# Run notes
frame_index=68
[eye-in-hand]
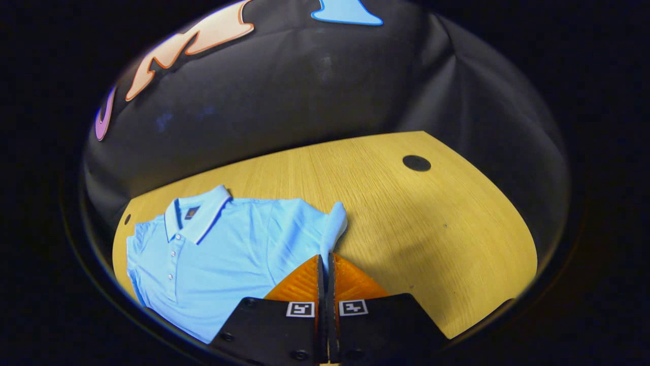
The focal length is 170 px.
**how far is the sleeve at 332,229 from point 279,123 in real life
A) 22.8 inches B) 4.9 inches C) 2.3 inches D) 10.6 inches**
D

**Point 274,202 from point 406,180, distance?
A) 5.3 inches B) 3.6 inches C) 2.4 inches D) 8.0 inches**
D

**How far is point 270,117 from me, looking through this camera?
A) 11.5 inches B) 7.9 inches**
A

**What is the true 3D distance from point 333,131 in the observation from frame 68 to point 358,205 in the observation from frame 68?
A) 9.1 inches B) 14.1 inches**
A

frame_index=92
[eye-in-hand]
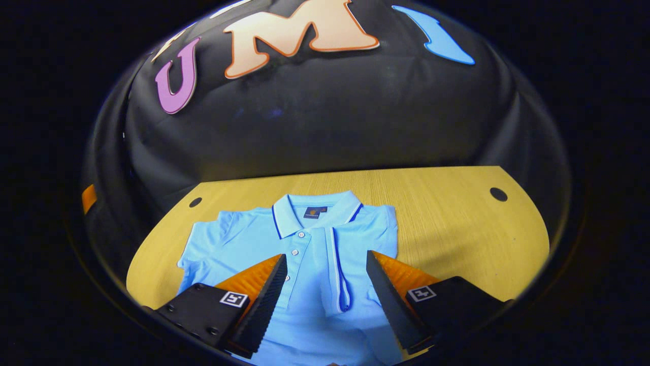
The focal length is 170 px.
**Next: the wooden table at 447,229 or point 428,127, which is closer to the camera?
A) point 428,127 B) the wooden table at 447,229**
B

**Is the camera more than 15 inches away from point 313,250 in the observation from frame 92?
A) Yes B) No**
B

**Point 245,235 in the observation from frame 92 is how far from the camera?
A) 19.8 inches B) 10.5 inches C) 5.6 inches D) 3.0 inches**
B

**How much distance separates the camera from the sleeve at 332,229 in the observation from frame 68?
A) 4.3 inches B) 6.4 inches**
B

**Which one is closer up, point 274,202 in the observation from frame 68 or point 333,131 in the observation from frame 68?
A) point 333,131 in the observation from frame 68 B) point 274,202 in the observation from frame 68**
B

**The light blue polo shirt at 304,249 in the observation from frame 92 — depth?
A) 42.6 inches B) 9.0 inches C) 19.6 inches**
B

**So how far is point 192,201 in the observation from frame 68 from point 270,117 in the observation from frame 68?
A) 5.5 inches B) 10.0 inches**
B

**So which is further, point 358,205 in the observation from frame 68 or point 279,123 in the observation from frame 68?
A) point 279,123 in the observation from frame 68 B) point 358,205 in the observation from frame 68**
A

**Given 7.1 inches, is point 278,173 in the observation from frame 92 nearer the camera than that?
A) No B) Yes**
A

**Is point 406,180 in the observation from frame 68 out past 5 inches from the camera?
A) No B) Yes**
B

